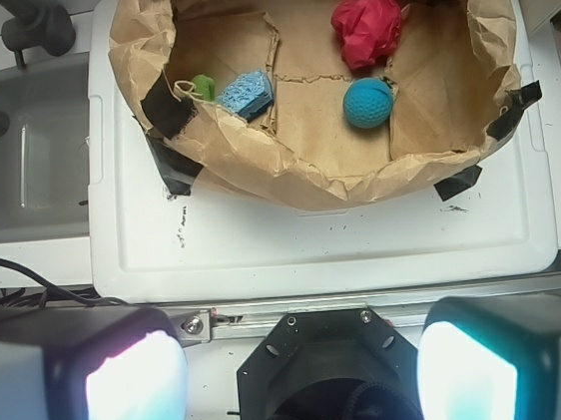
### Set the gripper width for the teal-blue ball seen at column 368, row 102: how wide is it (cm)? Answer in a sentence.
The teal-blue ball seen at column 368, row 102 is approximately 4 centimetres in width.

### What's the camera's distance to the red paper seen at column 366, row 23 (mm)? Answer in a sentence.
From the lens, the red paper seen at column 366, row 23 is about 248 millimetres away.

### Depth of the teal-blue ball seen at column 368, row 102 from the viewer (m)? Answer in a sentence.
The depth of the teal-blue ball seen at column 368, row 102 is 0.25 metres.

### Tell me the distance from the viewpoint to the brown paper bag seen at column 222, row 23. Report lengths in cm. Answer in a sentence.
The brown paper bag seen at column 222, row 23 lies at roughly 29 centimetres from the camera.

